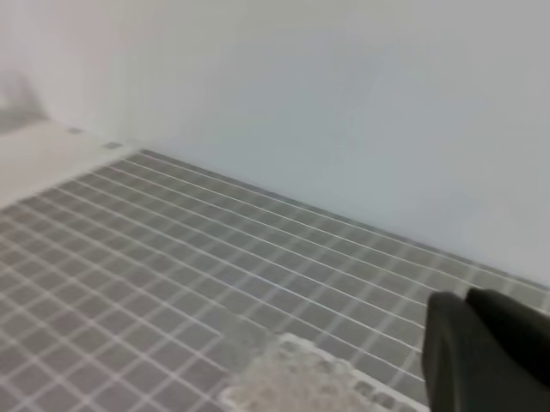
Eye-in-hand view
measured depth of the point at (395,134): 63 cm.
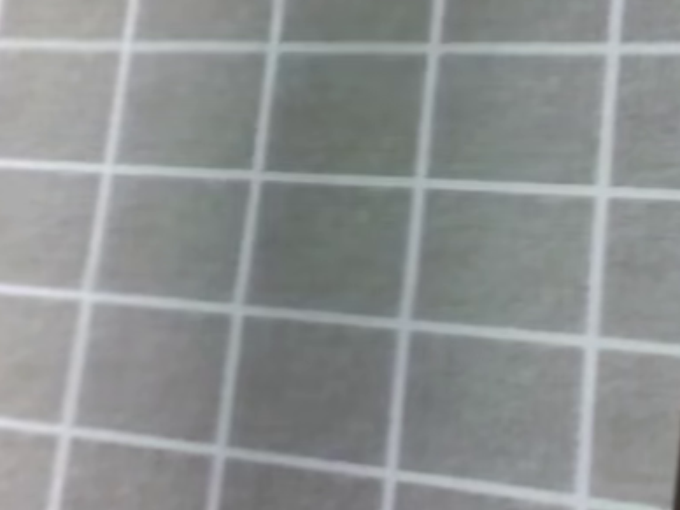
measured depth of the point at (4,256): 32 cm.
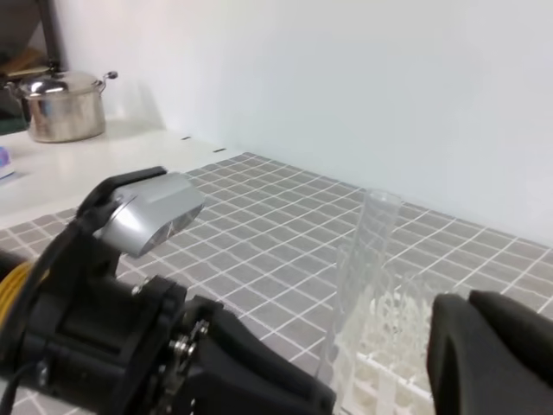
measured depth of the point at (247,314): 61 cm.
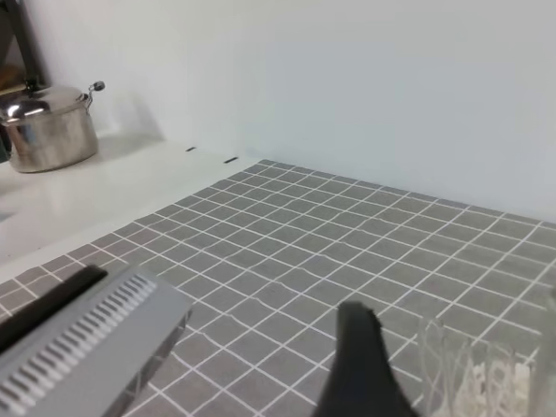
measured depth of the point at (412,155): 82 cm.
